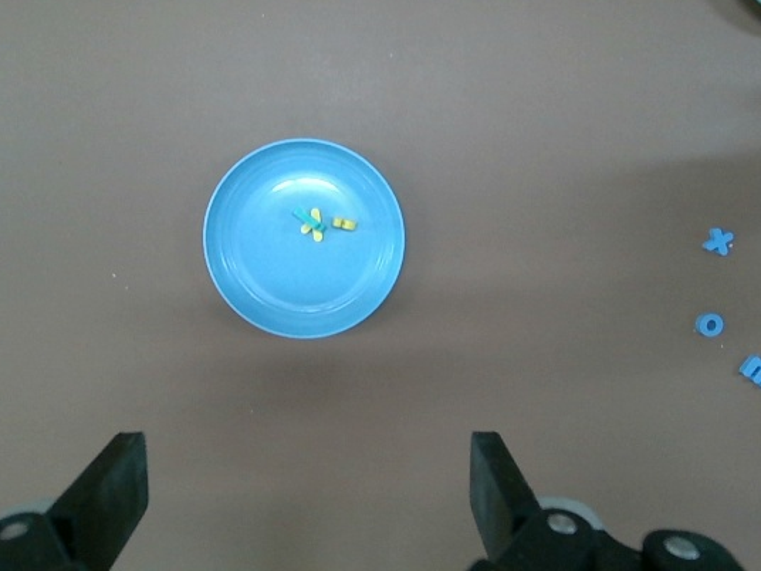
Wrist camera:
Input: Determine whether the blue plate located at 256,287 is narrower than 0.4 metres. True or false?
Output: true
Input: Can you tell how far the blue plate located at 256,287 is from the camera?
Output: 0.561 metres
